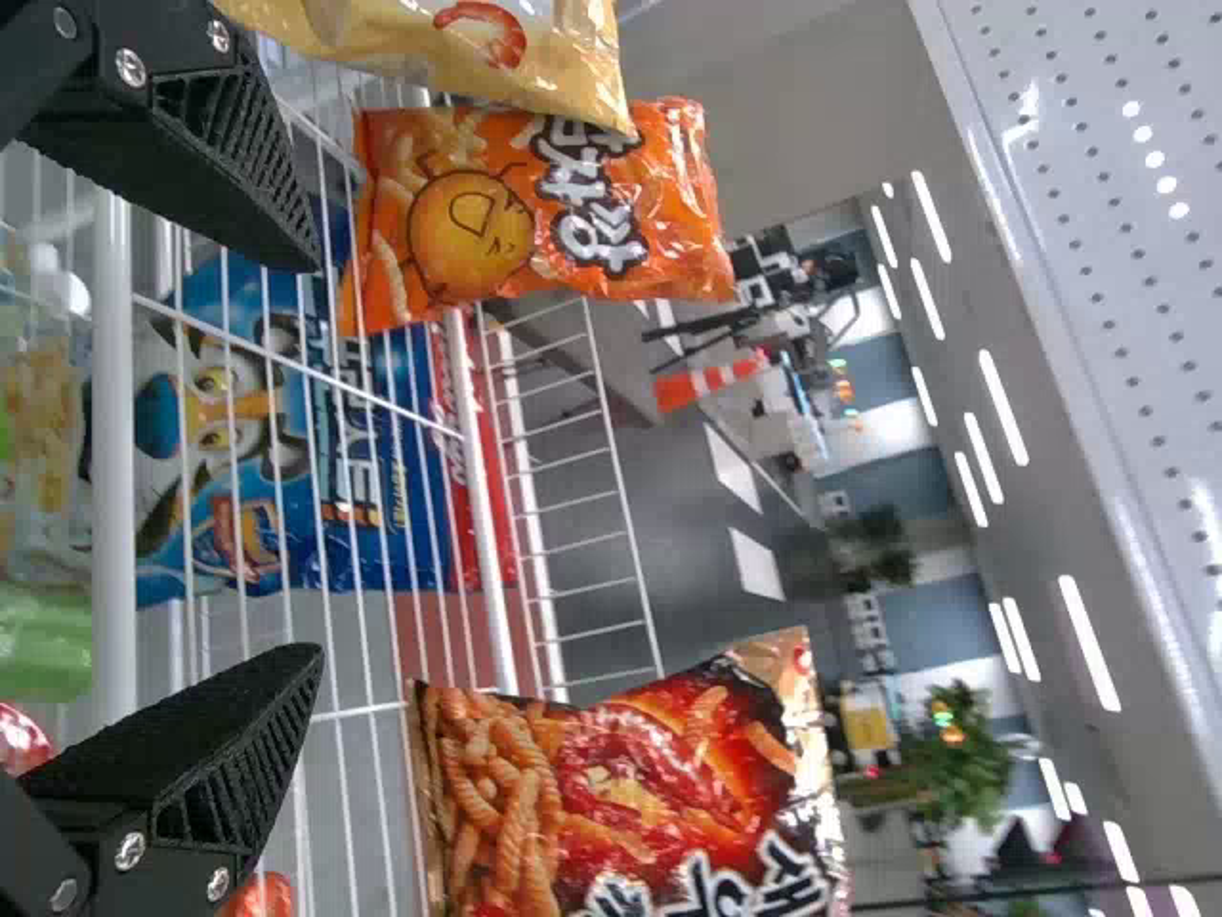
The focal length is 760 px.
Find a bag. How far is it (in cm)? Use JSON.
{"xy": [485, 201], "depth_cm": 43.9}
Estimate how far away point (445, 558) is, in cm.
48.6
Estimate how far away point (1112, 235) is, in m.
0.383
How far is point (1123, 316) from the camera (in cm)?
37.3
